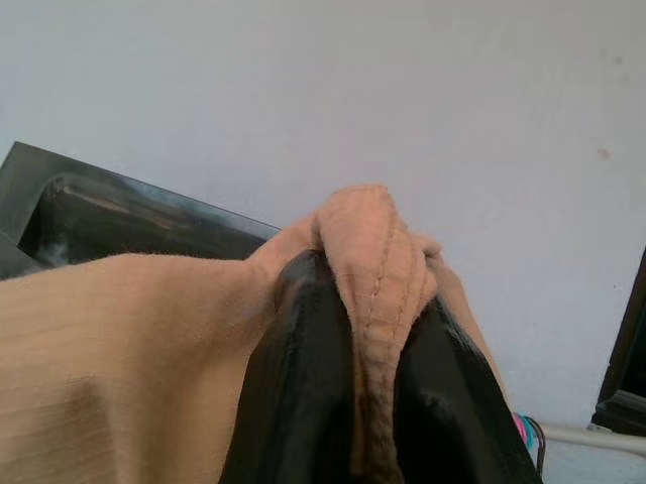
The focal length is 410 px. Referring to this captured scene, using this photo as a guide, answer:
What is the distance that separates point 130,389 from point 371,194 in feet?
0.184

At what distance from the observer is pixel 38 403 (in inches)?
2.39

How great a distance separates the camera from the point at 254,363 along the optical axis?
63 millimetres

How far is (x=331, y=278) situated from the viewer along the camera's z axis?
0.071 m

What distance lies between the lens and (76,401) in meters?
0.062

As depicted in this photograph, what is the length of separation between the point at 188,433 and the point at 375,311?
4.1 centimetres

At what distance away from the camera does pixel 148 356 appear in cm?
7.0

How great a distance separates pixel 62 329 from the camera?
6.6 cm

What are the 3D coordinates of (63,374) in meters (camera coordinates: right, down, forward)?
(-0.039, 0.021, 0.062)

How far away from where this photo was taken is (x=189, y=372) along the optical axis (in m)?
0.078

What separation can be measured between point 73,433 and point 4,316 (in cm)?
2.3

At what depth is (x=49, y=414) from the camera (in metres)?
0.061

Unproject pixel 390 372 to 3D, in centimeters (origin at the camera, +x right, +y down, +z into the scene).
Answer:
(1.0, 2.1, 6.3)

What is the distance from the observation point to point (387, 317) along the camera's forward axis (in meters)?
0.064

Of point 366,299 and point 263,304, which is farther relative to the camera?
point 263,304

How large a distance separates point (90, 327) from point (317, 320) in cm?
3.7

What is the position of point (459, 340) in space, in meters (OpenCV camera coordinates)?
(0.021, 0.016, 0.063)

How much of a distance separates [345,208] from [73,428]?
2.32 inches

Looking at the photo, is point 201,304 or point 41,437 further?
point 201,304

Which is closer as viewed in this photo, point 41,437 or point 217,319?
point 41,437
